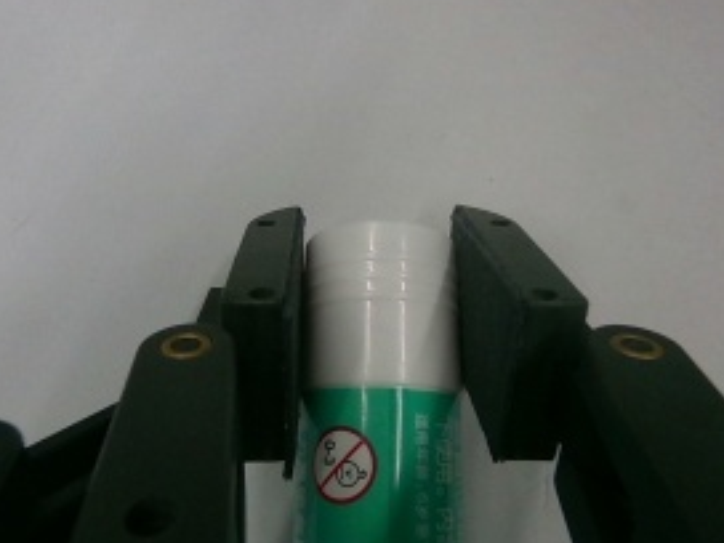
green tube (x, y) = [373, 475]
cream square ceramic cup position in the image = Not in frame
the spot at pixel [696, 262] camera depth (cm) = 11.5
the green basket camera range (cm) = No green basket in this image
